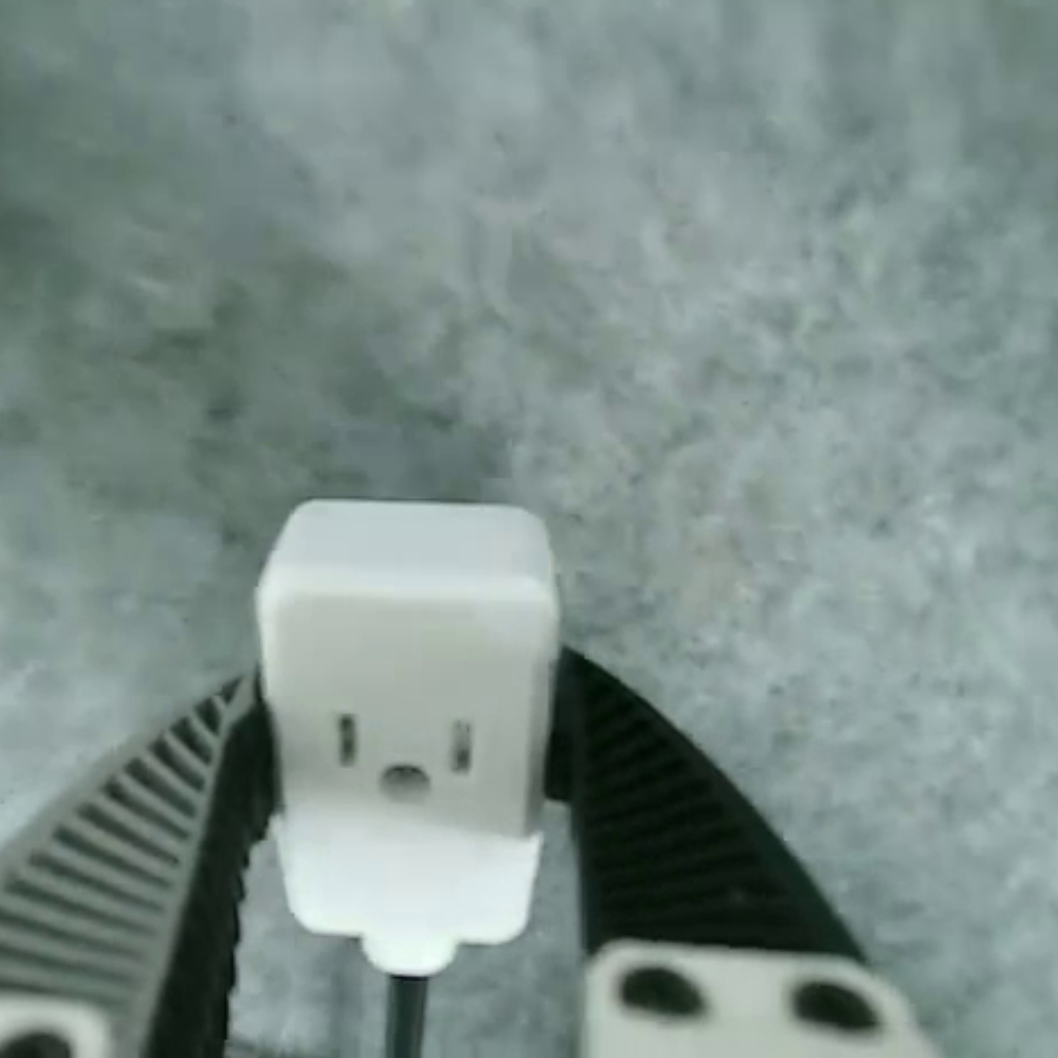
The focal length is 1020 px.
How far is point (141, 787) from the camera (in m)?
0.099
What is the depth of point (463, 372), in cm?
13.7
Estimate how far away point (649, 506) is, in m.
0.142
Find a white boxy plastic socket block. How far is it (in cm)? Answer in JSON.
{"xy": [406, 615], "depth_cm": 10.4}
